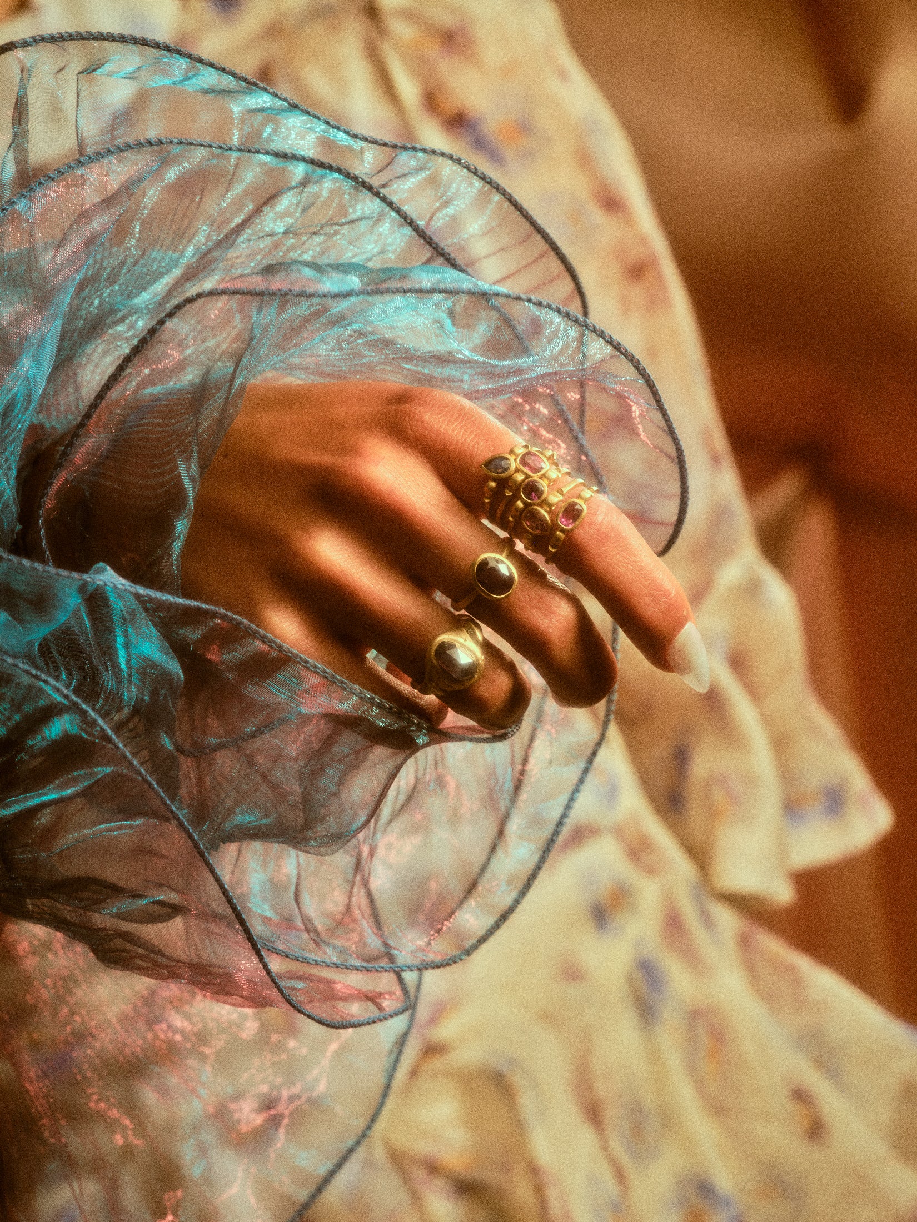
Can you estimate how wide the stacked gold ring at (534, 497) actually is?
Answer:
2.5cm
